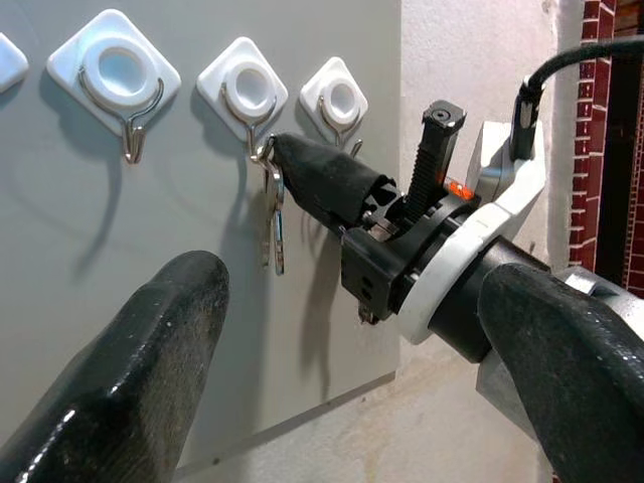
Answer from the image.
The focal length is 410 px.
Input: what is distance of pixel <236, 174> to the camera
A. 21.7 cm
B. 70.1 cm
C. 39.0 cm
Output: A
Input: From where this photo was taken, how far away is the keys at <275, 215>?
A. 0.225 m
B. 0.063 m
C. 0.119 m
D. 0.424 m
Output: A
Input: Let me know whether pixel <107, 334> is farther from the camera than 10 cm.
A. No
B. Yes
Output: A
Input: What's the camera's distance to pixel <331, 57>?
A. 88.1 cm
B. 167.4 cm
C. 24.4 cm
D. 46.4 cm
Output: C
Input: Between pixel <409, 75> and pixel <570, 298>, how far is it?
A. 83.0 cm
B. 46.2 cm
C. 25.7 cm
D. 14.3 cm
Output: C
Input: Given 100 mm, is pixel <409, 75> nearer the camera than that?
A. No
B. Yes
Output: A
